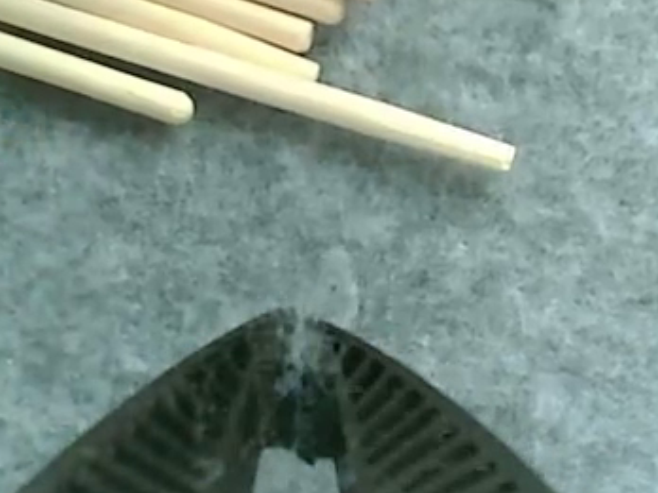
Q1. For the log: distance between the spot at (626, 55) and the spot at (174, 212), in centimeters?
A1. 8.0 cm

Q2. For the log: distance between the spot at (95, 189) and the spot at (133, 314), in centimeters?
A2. 2.2 cm

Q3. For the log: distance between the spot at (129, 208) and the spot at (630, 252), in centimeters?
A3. 8.3 cm

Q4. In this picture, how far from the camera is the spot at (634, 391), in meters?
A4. 0.135 m

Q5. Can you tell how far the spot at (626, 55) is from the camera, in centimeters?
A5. 13.9 cm

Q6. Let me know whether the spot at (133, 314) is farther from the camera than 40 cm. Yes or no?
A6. no

